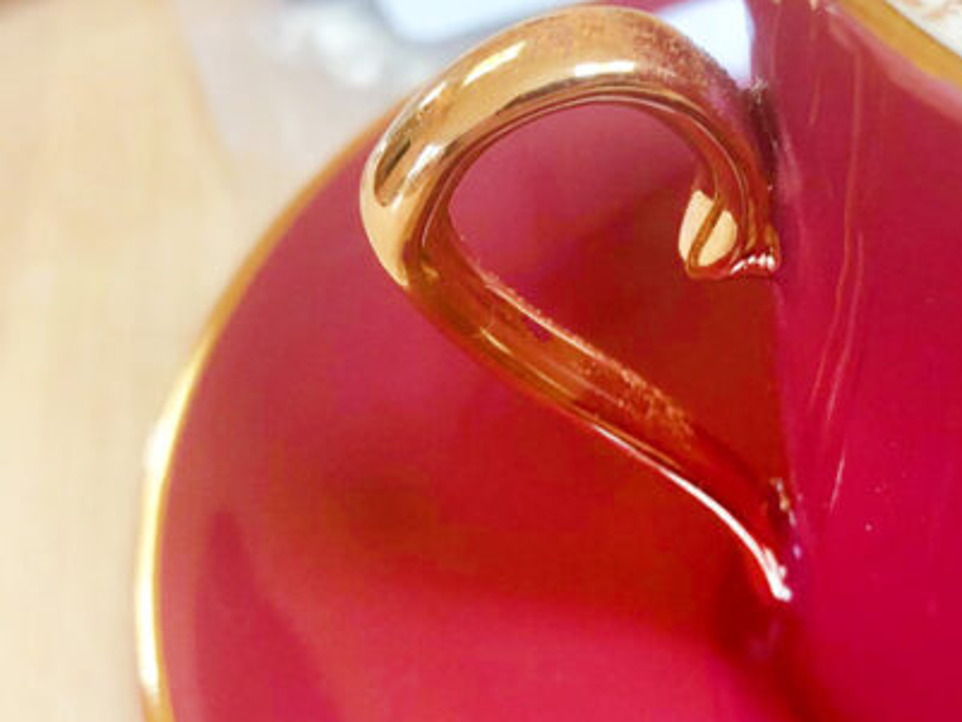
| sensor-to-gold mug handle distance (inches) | 5 |
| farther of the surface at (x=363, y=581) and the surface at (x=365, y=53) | surface at (x=365, y=53) |
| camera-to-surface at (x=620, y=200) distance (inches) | 6 |
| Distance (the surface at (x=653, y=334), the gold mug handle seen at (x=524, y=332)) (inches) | 1 |
